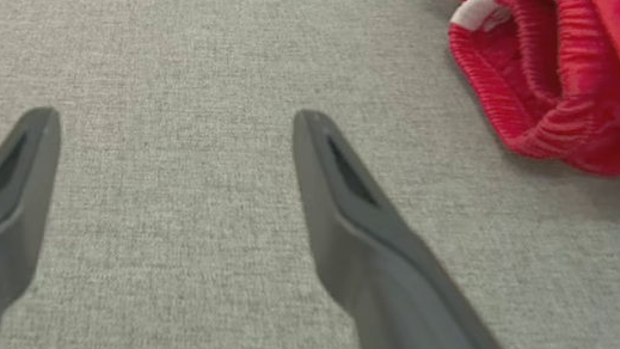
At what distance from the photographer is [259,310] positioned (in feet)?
0.553

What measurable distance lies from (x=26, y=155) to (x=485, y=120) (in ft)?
0.597

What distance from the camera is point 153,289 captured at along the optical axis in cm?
16.5

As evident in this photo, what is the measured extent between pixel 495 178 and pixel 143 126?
118 mm

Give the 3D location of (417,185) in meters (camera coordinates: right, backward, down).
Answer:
(0.033, -0.206, 0.003)

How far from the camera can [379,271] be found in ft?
0.263

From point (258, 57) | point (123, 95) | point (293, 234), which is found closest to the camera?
point (293, 234)

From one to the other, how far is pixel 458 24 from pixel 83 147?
0.500ft

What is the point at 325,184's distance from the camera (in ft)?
0.305

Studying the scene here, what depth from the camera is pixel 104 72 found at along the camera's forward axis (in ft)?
0.711

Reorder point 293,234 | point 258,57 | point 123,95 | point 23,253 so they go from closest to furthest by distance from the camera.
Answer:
point 23,253 → point 293,234 → point 123,95 → point 258,57

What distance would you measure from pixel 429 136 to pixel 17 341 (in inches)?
5.91

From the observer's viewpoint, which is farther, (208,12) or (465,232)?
(208,12)

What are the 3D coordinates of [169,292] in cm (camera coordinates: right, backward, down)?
(-3.9, -16.5, 3.3)

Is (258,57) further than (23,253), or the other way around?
(258,57)

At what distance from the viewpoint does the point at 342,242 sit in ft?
0.286

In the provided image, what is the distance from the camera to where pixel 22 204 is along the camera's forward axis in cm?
7.6

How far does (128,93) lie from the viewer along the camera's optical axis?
0.211 metres

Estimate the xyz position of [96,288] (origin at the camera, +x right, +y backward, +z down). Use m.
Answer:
(-0.059, -0.162, 0.033)

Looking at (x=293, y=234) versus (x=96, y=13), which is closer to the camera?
(x=293, y=234)

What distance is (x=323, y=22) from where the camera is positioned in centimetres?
25.9

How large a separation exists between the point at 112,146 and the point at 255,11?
10.0 centimetres

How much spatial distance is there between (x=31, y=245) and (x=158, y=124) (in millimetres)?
125
